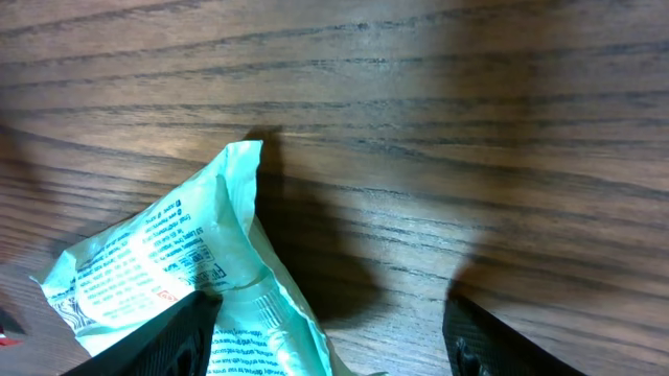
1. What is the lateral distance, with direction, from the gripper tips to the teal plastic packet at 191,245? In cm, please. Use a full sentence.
The side offset from the fingertips to the teal plastic packet at 191,245 works out to 3.9 cm left.
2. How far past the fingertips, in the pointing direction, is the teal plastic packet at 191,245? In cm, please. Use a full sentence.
The remaining forward travel before the fingers are even with the teal plastic packet at 191,245 is 0.7 cm.
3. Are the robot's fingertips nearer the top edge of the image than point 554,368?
Yes.
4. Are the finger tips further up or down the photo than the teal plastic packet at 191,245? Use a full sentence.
The finger tips are further down in the photo.
